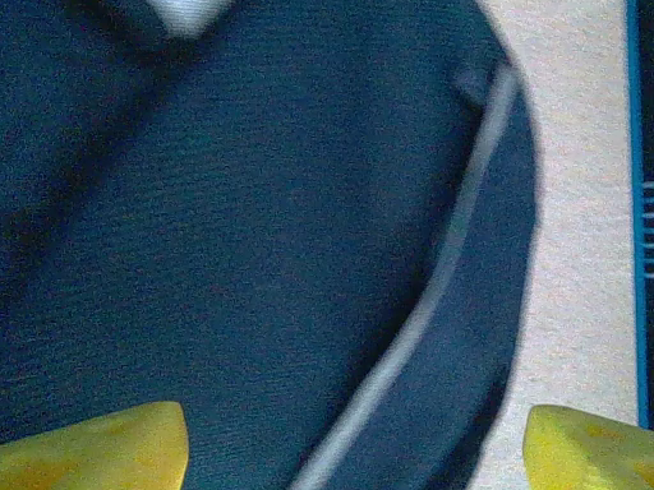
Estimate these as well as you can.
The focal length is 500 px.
Q1. What's the z-distance of point (399, 36) from the camera?
A1. 17.8 cm.

Q2. Please tell me the depth of point (309, 236) as seen from the camera.
A2. 15.9 cm.

Q3. how far is point (38, 142) from point (399, 36) in real life
A3. 12.2 cm.

Q4. Checking: how far is point (8, 3) from my camera right now?
A4. 11.4 cm.

Q5. Work out how much farther point (392, 269) lies from the camera than point (31, 445) does.
A5. 10.7 cm.

Q6. Could you tell me how far apart point (309, 236) and point (489, 158) really are?
A6. 9.4 cm.

